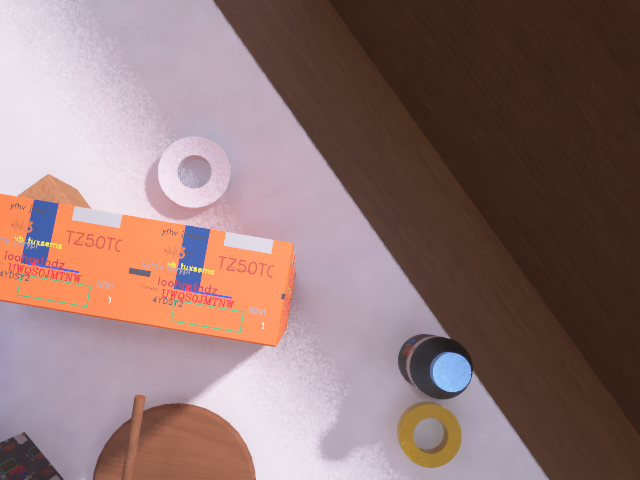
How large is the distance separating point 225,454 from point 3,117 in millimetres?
383

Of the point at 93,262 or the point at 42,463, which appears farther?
the point at 42,463

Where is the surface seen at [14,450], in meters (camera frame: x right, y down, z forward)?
(-0.263, 0.181, 0.593)

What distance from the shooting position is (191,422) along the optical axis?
0.626m

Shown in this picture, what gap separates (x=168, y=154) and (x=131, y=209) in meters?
0.065

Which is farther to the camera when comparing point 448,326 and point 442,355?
point 448,326

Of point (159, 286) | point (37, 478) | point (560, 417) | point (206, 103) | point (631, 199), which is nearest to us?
point (159, 286)

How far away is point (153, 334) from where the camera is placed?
0.647 meters

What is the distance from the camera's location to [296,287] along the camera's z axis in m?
0.655

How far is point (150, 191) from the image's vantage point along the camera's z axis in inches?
25.98

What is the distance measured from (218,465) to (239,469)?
0.76 inches

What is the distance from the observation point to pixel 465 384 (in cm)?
53.4

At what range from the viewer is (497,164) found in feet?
4.038

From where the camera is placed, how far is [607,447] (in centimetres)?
144.2

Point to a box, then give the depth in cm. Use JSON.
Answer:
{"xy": [145, 271], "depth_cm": 36.4}

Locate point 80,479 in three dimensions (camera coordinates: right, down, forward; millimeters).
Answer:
(-220, 220, 632)

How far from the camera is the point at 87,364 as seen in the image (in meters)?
0.642

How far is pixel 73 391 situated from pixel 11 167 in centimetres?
22.1
